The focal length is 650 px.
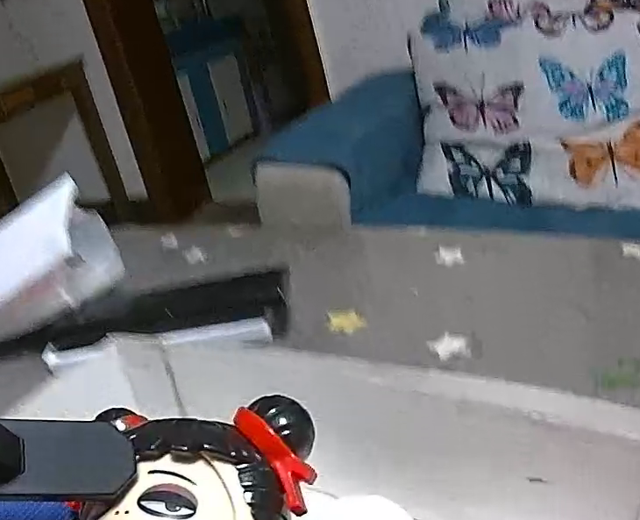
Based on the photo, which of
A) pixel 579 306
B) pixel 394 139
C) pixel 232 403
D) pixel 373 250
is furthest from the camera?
pixel 394 139

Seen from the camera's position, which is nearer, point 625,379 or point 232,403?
point 232,403

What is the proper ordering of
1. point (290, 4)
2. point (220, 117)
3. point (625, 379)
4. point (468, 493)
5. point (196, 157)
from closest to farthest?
point (468, 493), point (625, 379), point (290, 4), point (196, 157), point (220, 117)

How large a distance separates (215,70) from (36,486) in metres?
3.336

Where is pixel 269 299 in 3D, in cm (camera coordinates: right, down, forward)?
(-3.0, 2.4, 39.1)

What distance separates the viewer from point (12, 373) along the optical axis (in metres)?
0.434

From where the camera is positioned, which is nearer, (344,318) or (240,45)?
(344,318)

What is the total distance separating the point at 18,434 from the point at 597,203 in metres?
1.344

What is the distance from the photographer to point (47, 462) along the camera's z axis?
0.415ft

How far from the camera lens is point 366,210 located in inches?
51.28

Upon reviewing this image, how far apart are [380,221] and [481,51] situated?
0.532 m

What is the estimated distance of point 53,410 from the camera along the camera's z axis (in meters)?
0.275

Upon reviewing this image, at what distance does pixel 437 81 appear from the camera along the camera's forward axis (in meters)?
1.532

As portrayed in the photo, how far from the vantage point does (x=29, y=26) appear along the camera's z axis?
2369 millimetres

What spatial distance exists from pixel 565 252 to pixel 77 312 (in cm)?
35.0

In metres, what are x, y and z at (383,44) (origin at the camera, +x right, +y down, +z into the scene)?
(0.214, -0.662, 1.926)

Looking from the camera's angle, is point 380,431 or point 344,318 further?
point 344,318

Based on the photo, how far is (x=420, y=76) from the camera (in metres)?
1.575

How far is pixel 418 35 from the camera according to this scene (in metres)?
1.578

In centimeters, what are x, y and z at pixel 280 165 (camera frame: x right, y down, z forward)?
(-7.1, -18.4, 126.0)

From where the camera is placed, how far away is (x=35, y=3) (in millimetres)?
2310

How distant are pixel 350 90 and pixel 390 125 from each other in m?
0.230

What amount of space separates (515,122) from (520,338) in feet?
3.771
